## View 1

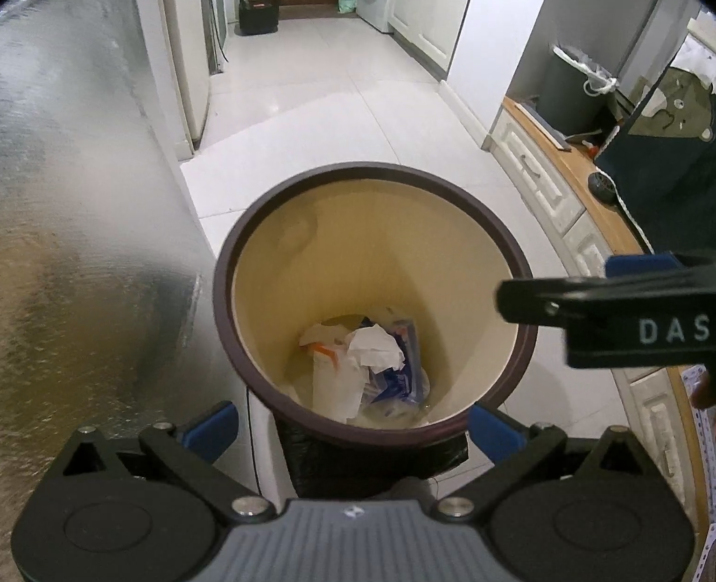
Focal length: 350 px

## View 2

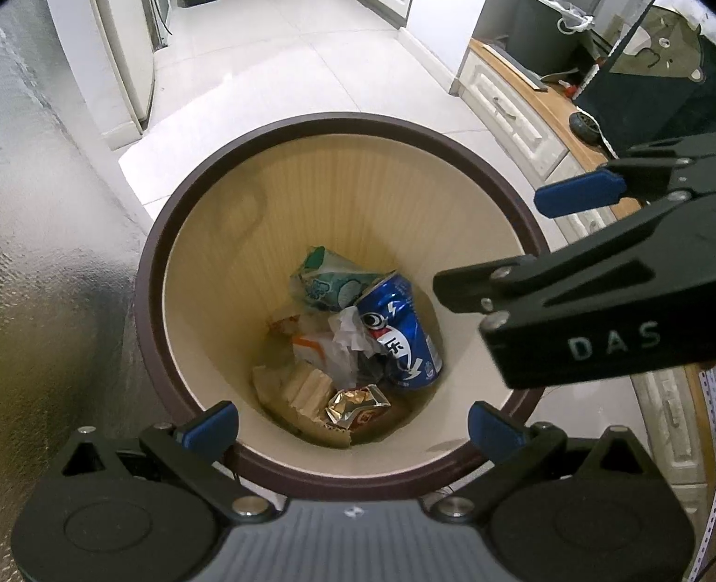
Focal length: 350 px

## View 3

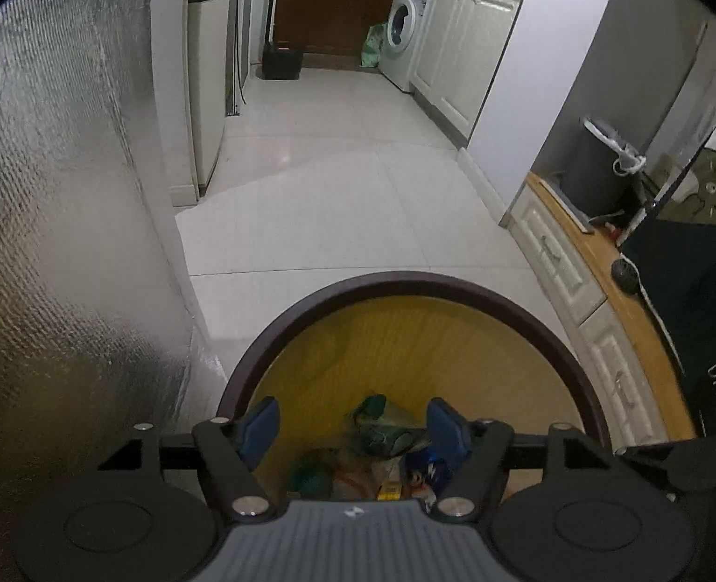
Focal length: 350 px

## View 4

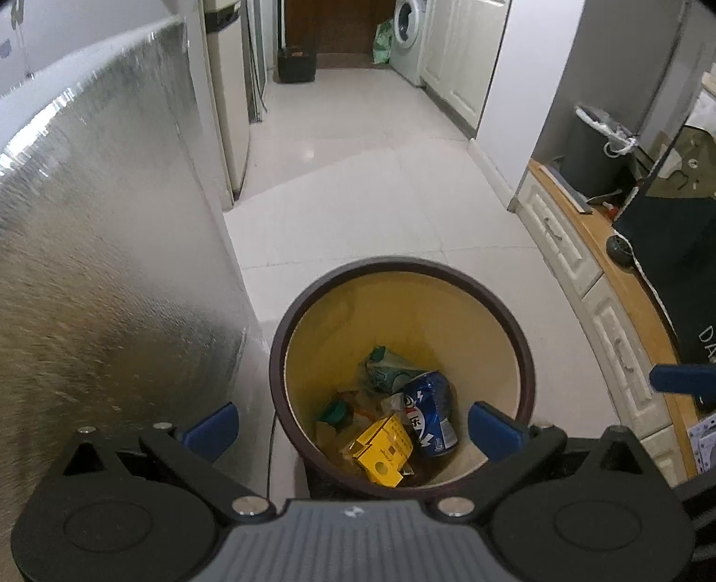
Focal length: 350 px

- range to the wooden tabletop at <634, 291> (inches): 30.0
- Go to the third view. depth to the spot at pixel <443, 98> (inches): 62.9
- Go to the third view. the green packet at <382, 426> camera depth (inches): 12.3
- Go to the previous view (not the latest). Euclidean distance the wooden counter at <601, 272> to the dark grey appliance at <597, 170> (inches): 12.9
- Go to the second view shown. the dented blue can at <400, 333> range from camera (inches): 11.9
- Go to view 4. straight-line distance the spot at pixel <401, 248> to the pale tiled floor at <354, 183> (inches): 14.8
